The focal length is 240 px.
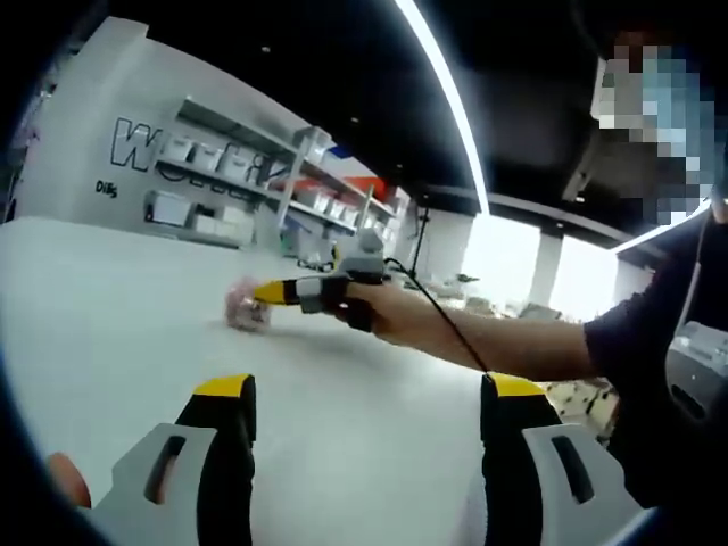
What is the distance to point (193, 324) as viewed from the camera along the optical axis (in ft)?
0.852

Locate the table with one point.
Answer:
(102, 319)

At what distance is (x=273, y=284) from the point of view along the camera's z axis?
31.5 cm

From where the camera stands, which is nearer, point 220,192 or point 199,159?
point 199,159

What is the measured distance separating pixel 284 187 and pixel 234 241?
850 millimetres

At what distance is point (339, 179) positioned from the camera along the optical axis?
10.026 feet

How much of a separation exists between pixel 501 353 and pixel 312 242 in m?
2.872

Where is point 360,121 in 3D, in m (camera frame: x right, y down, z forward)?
(-0.122, -2.259, 3.017)

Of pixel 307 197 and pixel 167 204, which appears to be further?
pixel 307 197

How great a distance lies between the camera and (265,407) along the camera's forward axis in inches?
6.86

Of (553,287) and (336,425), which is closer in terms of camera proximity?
(336,425)

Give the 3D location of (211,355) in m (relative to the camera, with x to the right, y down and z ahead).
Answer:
(-0.174, 0.089, 0.214)

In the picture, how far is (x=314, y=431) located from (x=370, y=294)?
0.643 ft

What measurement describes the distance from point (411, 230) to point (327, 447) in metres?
5.235

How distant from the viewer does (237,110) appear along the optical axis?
201.8cm

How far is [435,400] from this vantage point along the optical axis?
26.7cm

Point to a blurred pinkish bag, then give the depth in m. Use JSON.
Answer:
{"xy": [243, 307], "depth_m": 0.306}

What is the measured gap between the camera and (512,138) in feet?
8.212

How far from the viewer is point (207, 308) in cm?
33.0
